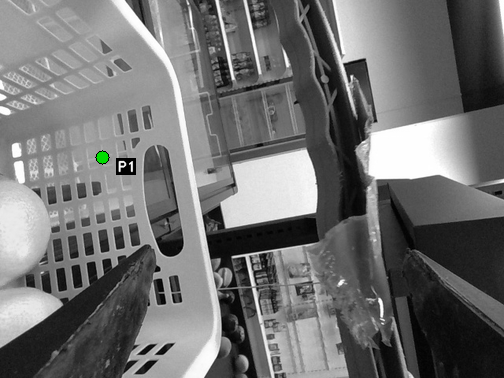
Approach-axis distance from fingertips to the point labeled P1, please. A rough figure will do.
21 cm

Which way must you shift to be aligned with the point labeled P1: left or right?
left

